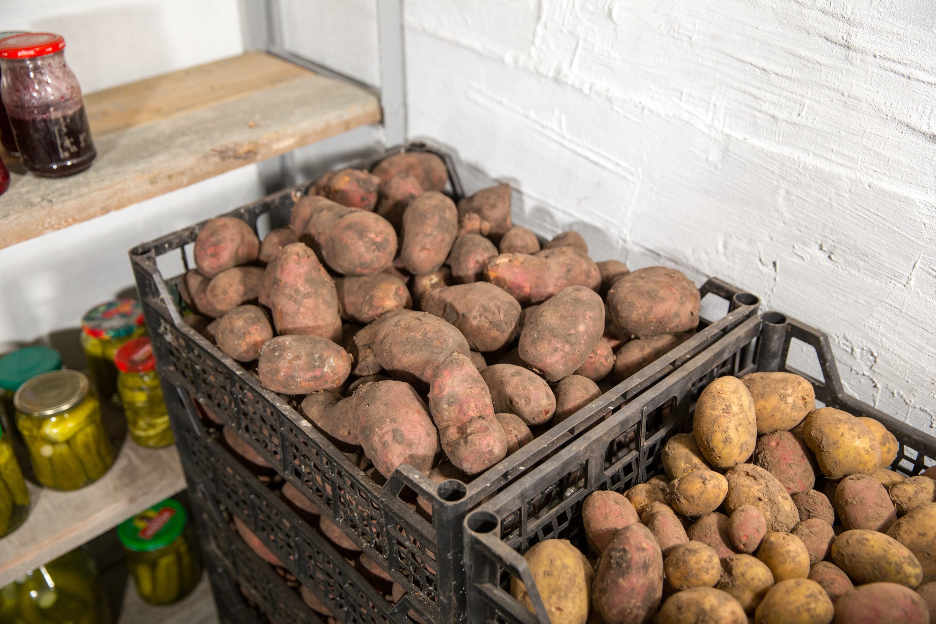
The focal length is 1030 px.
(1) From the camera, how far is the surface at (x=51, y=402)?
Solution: I'd estimate 107.4 centimetres.
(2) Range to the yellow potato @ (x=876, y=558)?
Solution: 76.6 centimetres.
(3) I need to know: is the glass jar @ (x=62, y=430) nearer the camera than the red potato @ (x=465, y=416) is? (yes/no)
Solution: no
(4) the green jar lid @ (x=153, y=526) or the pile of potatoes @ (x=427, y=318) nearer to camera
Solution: Closer: the pile of potatoes
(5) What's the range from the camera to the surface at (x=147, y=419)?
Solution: That's 117.9 centimetres.
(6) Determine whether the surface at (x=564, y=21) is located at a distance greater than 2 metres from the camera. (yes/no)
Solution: no
